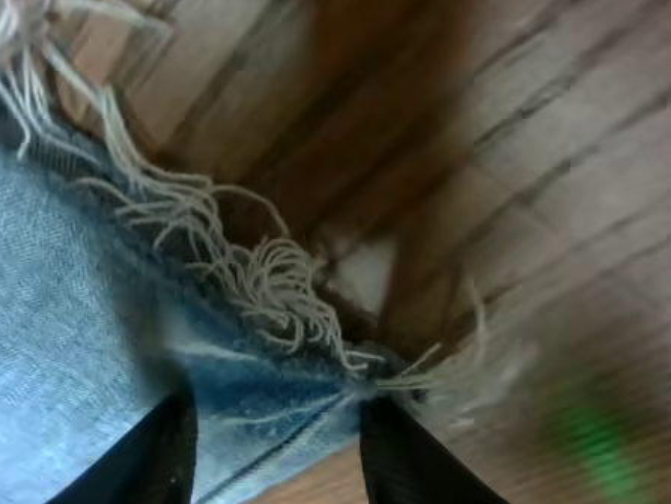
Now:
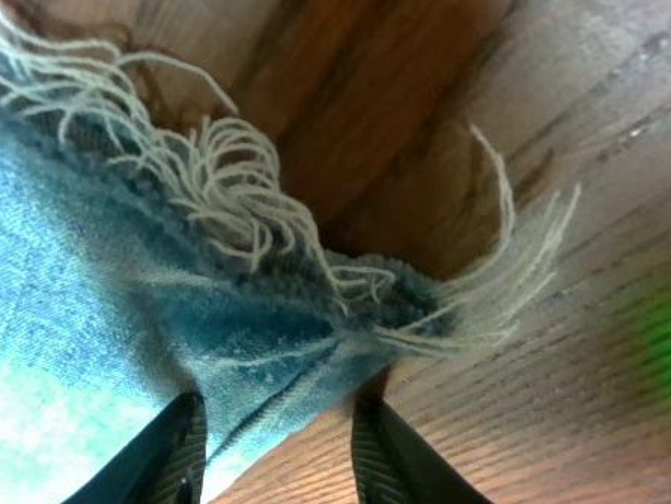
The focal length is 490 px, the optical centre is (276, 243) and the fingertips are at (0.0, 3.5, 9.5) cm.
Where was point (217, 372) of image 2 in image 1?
[220, 430]
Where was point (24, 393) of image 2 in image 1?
[31, 432]
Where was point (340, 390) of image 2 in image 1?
[334, 443]
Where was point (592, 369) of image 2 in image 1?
[526, 456]
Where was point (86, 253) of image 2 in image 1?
[135, 323]
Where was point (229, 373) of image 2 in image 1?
[233, 431]
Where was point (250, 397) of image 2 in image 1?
[249, 451]
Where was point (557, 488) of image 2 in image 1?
out of view
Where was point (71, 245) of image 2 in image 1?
[125, 316]
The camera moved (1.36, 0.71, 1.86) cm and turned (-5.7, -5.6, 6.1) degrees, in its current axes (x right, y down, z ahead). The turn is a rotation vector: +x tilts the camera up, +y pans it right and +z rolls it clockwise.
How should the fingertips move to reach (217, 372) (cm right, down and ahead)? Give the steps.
Same point in image 1: (220, 430)
Lens distortion: small
With the camera's turn undone = (220, 430) rotated by (5.7, 5.6, -6.1) degrees = (286, 378)
Disparity in x = 286 − 217 = 69 px
Pixels from centre = 286 − 276 = 10 px
Depth = (focal length × move right − pixels from centre × move ahead) ÷ disparity = (490 × 1.36 − 10 × 1.86) ÷ 69 = (666.4 − 18.6) ÷ 69 = 647.8 ÷ 69 = 9.4 cm
Right of the camera = (x − centre x) × depth ÷ focal length = (217 − 276) × 9.4 ÷ 490 = -1.1 cm
Down from the camera = (y − centre y) × depth ÷ focal length = (372 − 243) × 9.4 ÷ 490 = 2.5 cm
Offset = (right, down, depth) − fingertips = (-1.1, 2.5, 9.4) − (0.0, 3.5, 9.5) = (-1.1, -1.0, -0.1) cm
If I closed now, would that point be between the fingertips? yes
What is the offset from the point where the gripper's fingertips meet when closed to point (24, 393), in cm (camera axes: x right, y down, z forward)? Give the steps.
Same point in image 1: (31, 432)
Lens distortion: small
With the camera's turn undone = (31, 432) rotated by (5.7, 5.6, -6.1) degrees = (112, 392)
Disparity in x = 112 − 24 = 88 px
Pixels from centre = 112 − 276 = -164 px
Depth = (focal length × move right − pixels from centre × move ahead) ÷ disparity = (490 × 1.36 − (-164) × 1.86) ÷ 88 = (666.4 − (-305.04)) ÷ 88 = 971.44 ÷ 88 = 11.0 cm
Right of the camera = (x − centre x) × depth ÷ focal length = (24 − 276) × 11.0 ÷ 490 = -5.7 cm
Down from the camera = (y − centre y) × depth ÷ focal length = (393 − 243) × 11.0 ÷ 490 = 3.4 cm
Offset = (right, down, depth) − fingertips = (-5.7, 3.4, 11.0) − (0.0, 3.5, 9.5) = (-5.7, -0.1, 1.5) cm
If I closed now, would that point be between the fingertips? no
